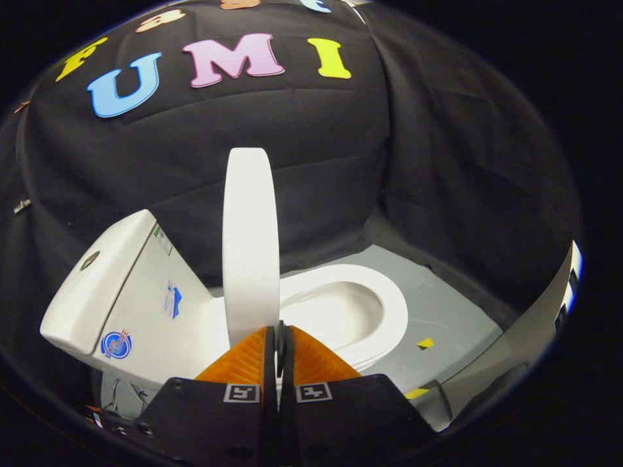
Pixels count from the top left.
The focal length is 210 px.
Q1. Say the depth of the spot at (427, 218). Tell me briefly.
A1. The distance between the lens and the spot at (427, 218) is 0.966 meters.

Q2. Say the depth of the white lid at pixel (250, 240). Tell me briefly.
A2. The distance between the lens and the white lid at pixel (250, 240) is 0.122 meters.

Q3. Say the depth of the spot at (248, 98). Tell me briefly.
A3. The distance between the lens and the spot at (248, 98) is 0.574 meters.

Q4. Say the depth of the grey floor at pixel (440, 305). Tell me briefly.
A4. The distance between the lens and the grey floor at pixel (440, 305) is 0.792 meters.

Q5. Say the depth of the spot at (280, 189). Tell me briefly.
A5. The distance between the lens and the spot at (280, 189) is 0.832 meters.

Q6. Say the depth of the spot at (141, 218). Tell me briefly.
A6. The distance between the lens and the spot at (141, 218) is 0.306 meters.

